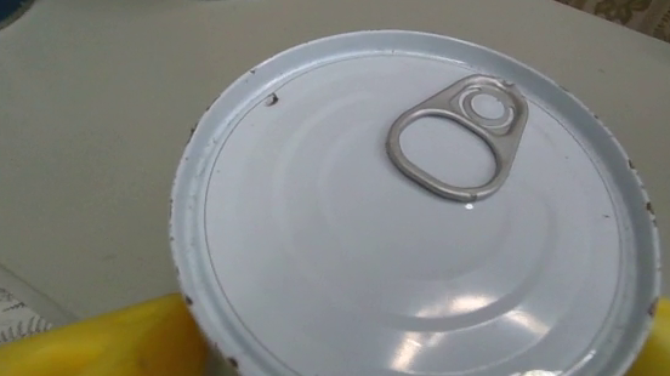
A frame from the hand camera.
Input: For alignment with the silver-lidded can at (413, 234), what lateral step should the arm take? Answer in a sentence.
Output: I'd say 0.003 m to the right.
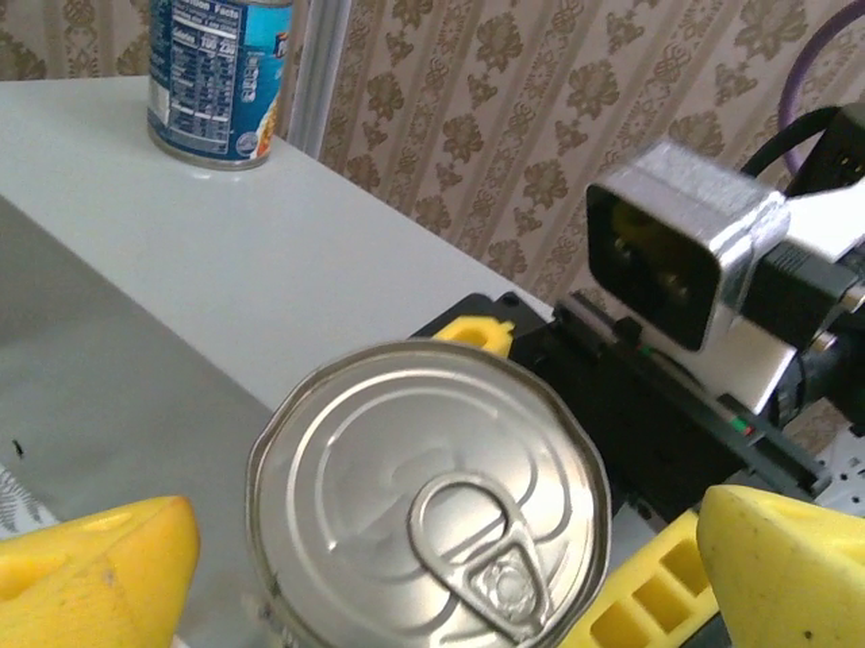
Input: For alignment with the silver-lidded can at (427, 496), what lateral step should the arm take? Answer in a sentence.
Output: I'd say 0.004 m to the left.
